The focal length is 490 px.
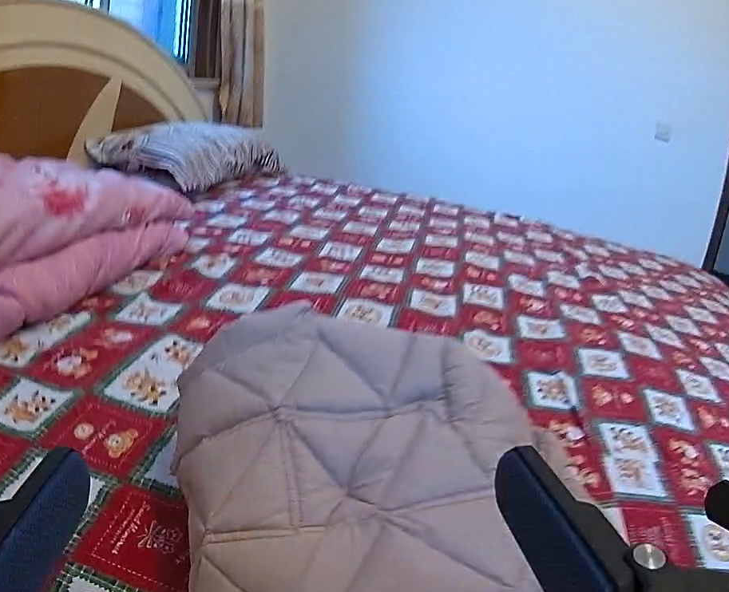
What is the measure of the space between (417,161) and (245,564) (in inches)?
87.43

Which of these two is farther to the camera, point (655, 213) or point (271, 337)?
point (655, 213)

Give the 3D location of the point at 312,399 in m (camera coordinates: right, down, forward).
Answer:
(-0.033, 0.068, 0.318)

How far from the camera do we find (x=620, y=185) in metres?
2.17

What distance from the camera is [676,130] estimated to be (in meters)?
2.01

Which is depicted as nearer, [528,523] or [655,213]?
[528,523]

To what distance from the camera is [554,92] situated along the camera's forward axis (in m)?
2.07

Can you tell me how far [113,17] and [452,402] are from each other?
1.37m

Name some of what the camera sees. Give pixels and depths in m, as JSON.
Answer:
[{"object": "striped pillow", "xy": [189, 151], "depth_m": 1.177}, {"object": "round headboard", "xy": [21, 76], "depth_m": 0.845}, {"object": "folded pale grey-pink quilted jacket", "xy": [365, 546], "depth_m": 0.236}, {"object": "red patterned cover", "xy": [564, 316], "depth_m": 0.829}, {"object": "folded pink quilt", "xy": [5, 244], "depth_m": 0.502}]

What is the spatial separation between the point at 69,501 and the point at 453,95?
2336 mm

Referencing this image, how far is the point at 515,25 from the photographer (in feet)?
6.48

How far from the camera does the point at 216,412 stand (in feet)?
1.04

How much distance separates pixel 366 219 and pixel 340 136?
1203 mm

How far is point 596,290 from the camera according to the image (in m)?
0.99

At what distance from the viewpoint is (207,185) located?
4.218 ft

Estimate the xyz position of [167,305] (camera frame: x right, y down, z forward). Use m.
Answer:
(-0.277, 0.014, 0.655)

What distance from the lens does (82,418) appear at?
1.326 feet

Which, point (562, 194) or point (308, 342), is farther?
point (562, 194)
